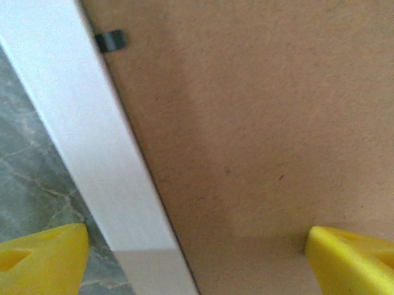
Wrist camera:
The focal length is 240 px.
For the jaws to reach the small black clip at (x=111, y=40), they need to travel 2.7 cm to the left, 6.9 cm up and 0.9 cm forward.
In the gripper's own frame, the board at (x=246, y=123)'s up/down displacement from the approach line is 4.4 cm up.
The off-center distance of the board at (x=246, y=123) from the gripper centerline is 1.5 cm to the right.
